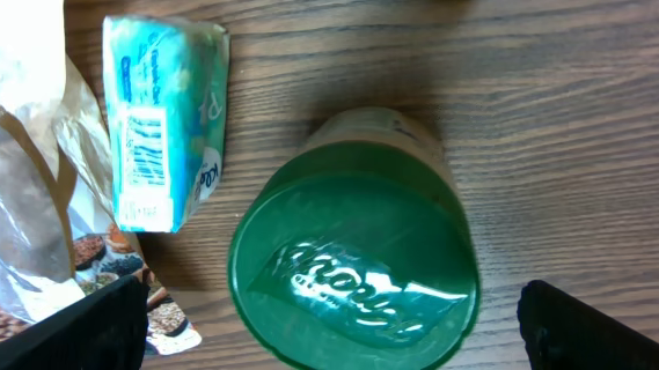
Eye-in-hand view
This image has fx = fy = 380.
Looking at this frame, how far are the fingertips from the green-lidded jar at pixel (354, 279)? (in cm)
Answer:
0.6 cm
